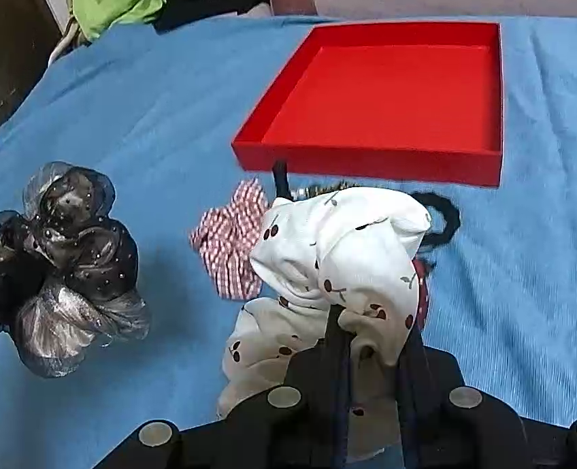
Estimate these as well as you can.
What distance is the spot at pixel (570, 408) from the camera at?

17.7 cm

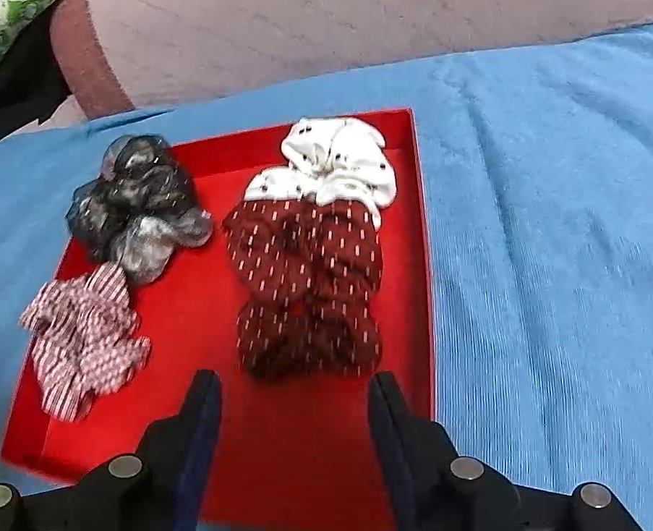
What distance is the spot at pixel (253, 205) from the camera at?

21.1 cm

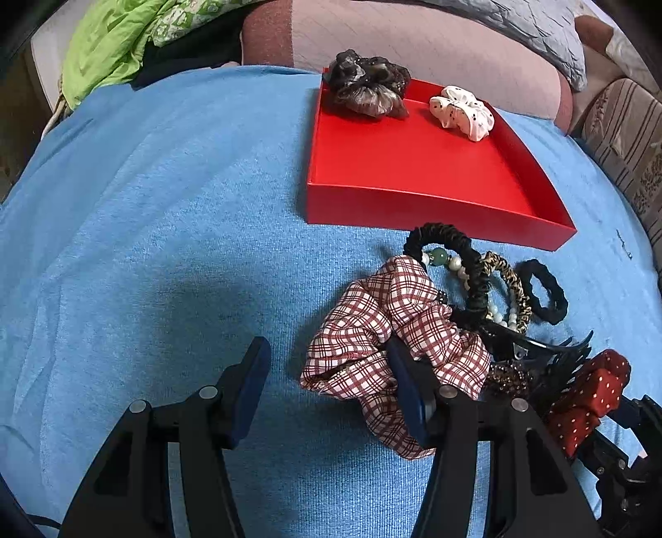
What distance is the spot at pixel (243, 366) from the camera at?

9.0 cm

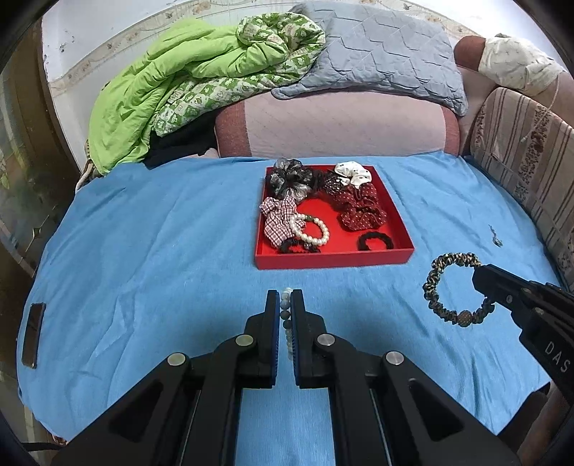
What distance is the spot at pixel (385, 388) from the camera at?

5.0 cm

